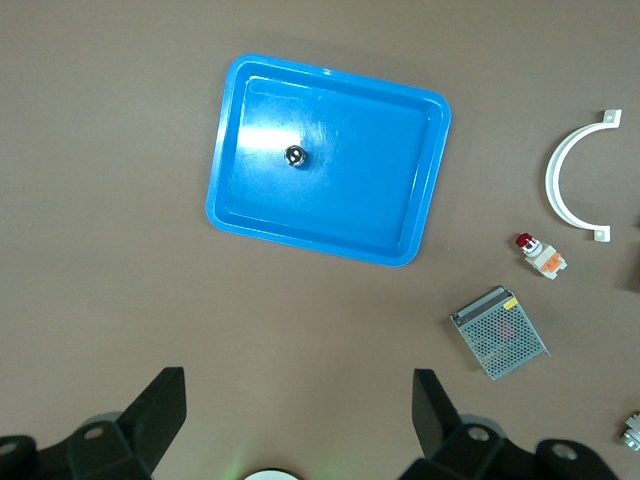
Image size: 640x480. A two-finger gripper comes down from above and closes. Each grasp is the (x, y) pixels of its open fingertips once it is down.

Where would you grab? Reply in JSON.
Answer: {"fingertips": [[288, 171], [304, 142]]}

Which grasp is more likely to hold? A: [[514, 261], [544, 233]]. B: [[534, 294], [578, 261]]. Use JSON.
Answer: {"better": "A", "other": "misses"}

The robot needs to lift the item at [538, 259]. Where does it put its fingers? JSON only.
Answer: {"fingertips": [[522, 266], [550, 241]]}

